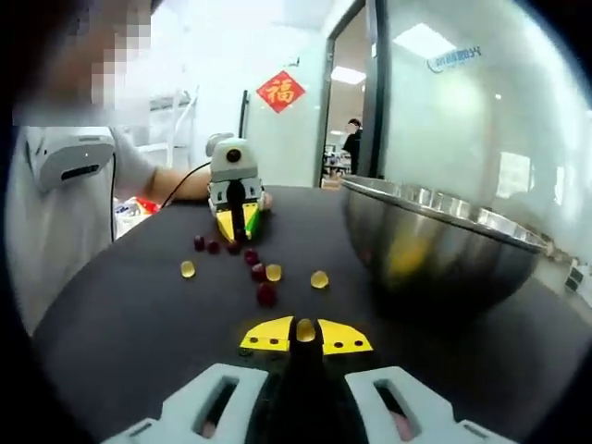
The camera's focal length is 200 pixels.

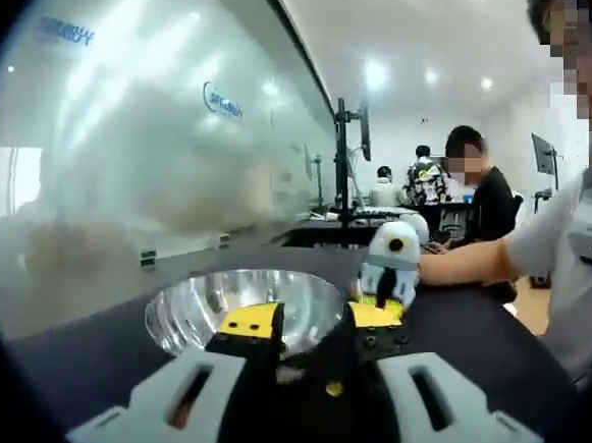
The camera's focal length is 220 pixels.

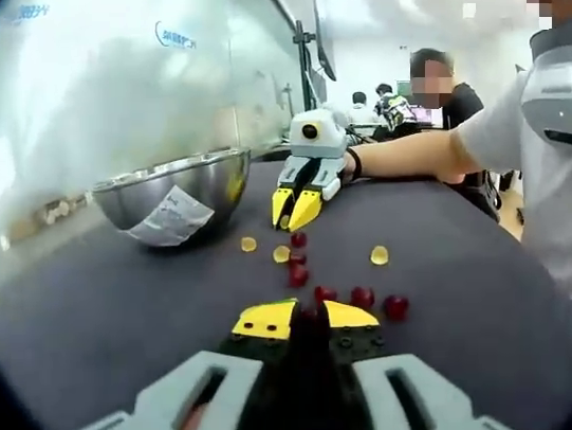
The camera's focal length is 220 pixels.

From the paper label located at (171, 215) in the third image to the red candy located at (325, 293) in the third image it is 13.9 cm.
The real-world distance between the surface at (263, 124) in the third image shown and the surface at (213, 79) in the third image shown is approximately 76.1 cm.
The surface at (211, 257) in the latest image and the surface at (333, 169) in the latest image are 19.5 cm apart.
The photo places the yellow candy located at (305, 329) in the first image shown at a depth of 10.6 cm.
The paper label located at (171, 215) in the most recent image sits 17.6 cm from the camera.
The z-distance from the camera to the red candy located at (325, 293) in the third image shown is 13.5 cm.
